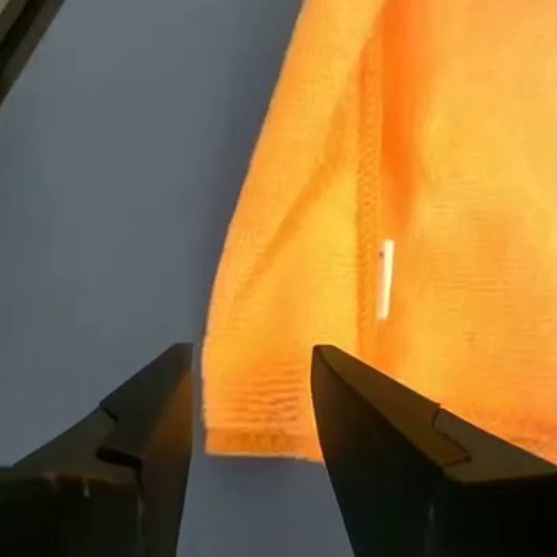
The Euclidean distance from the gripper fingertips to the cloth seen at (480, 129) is 0.115 m.
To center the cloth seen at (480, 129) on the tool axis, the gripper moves 0.077 m right and 0.045 m up.
